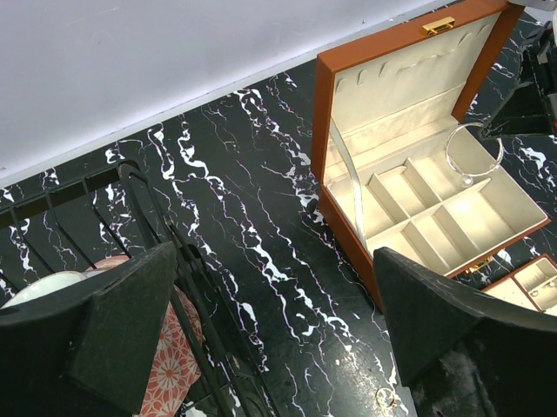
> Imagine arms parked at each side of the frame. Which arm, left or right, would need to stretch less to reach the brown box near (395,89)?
right
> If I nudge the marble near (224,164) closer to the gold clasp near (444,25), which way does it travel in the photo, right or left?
right
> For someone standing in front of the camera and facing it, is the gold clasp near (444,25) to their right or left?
left
